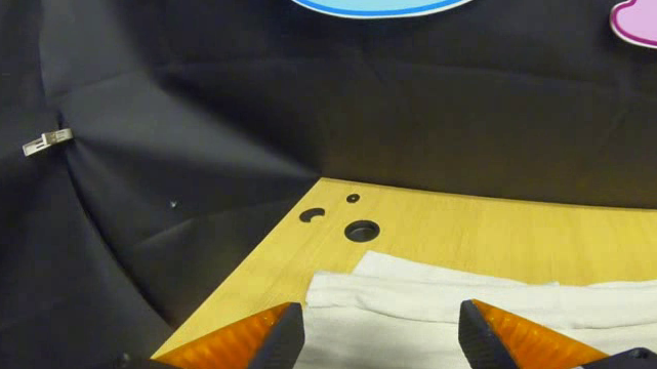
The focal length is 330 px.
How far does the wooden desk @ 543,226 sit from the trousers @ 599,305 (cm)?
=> 18.8 cm.
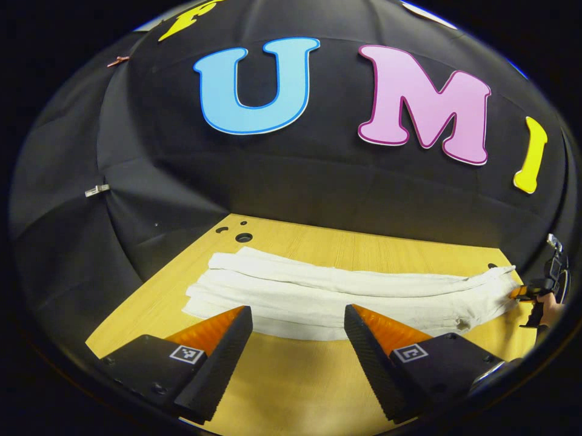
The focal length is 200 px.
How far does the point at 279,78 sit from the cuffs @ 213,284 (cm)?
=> 56.0 cm.
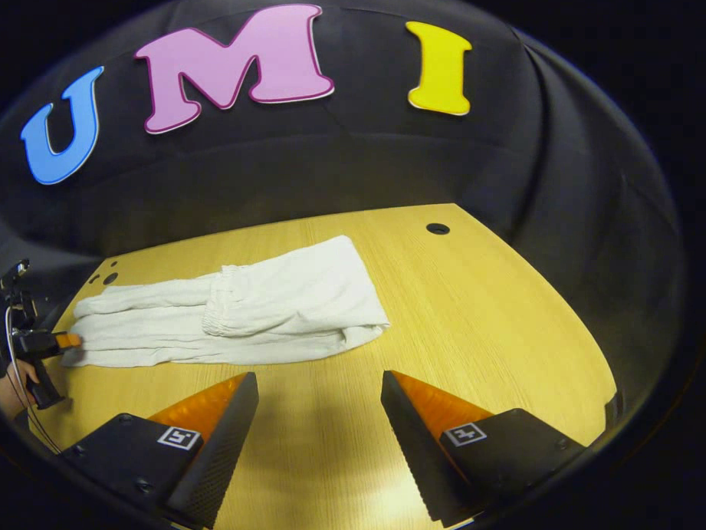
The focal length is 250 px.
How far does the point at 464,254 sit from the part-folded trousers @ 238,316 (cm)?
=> 44.2 cm.
